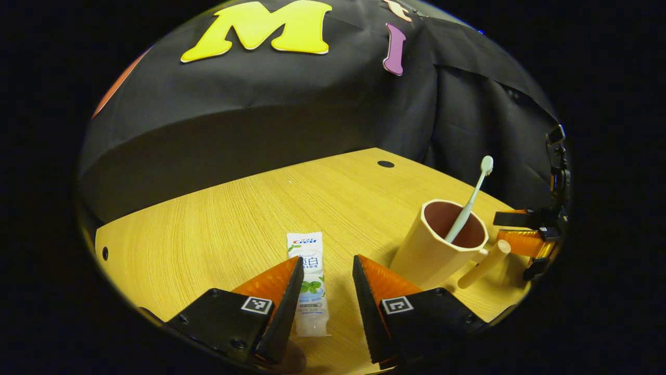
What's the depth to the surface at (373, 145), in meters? That's 0.562 meters.
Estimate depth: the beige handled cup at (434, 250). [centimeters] Estimated at 10.2 centimeters.
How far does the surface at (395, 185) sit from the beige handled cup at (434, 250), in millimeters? Best guess: 296 millimeters.
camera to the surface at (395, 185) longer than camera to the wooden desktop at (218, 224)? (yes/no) yes
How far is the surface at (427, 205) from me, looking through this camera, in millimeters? 136 millimeters, roughly.
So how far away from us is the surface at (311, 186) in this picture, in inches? I'd estimate 13.9 inches.
